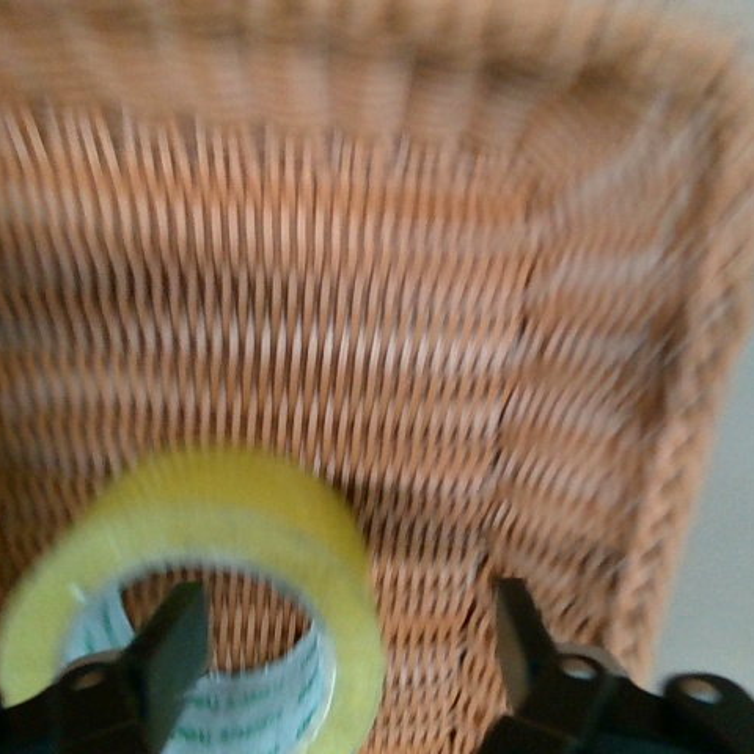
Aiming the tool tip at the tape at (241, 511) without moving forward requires 28 millimeters left and 26 millimeters up.
